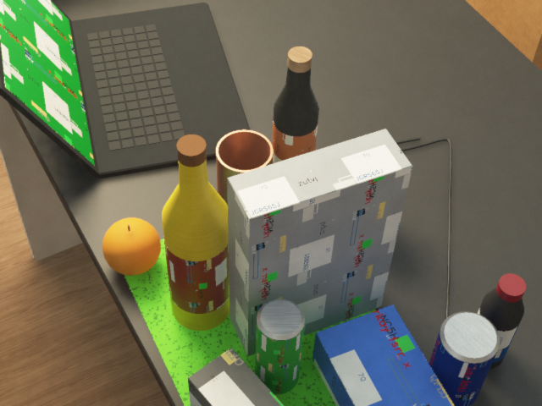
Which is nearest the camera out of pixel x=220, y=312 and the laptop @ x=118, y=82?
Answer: pixel x=220, y=312
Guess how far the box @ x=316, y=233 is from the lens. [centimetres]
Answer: 96.2
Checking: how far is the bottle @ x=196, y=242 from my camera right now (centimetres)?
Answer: 98.3
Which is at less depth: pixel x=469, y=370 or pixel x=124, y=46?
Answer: pixel x=469, y=370
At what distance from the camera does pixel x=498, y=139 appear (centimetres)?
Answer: 135.3
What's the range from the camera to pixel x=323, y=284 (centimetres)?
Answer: 105.1
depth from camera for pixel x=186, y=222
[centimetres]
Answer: 97.2
